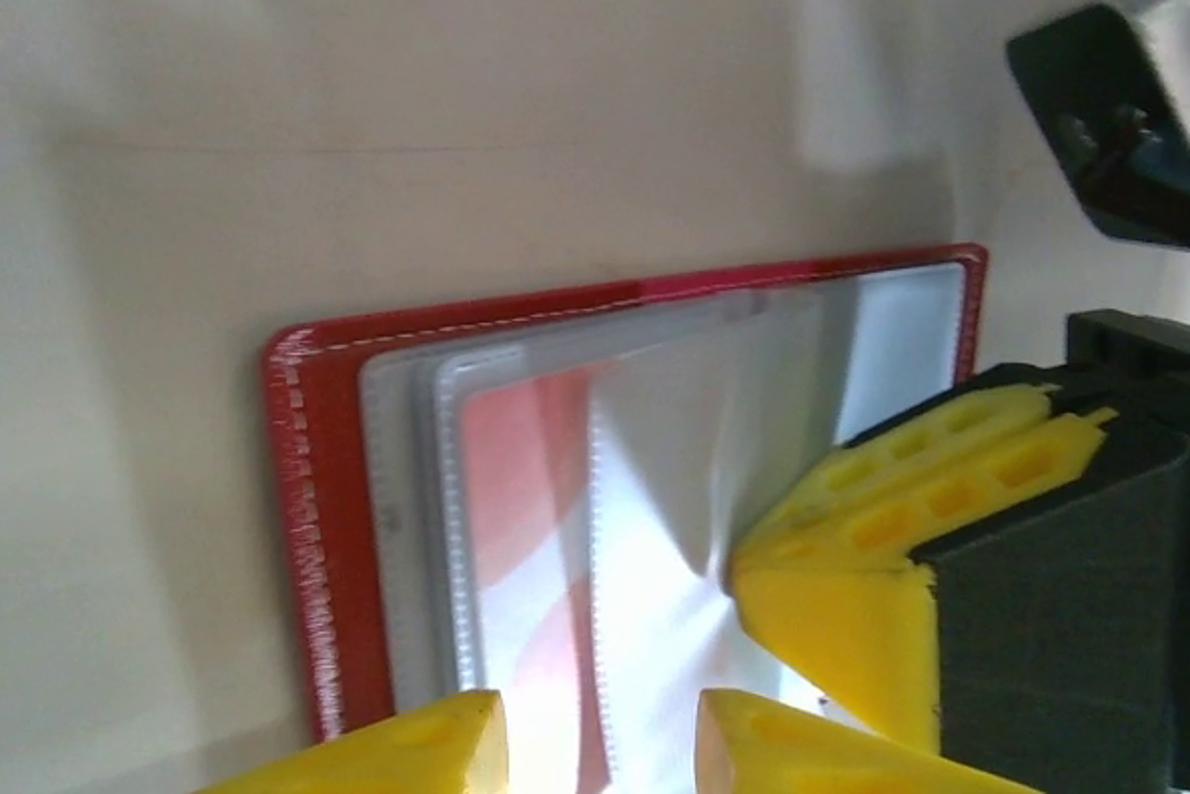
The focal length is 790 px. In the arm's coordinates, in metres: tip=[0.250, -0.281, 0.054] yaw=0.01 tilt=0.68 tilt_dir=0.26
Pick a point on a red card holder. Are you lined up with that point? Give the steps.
Red card holder: at (313, 361)
Spot straight below the gripper: (487, 638)
Error right in the image ≈ -0.019 m
Error up in the image ≈ 0.042 m
Image right, in the arm's axes = (cos(yaw), sin(yaw)) = (cos(0.01), sin(0.01)) = (1.000, 0.010)
Image up, in the arm's axes = (-sin(yaw), cos(yaw)) = (-0.010, 1.000)
Move = error right × image right + error up × image up = -0.019 × (1.000, 0.010) + 0.042 × (-0.010, 1.000) = (-0.019, 0.042) m
Goal = tip + move = (0.250, -0.281) + (-0.019, 0.042) = (0.231, -0.239) m
Length of the move = √((-0.019)² + 0.042²) = 0.046 m
Lined up (within 0.02 m)? 0.046 ≥ 0.02, so no
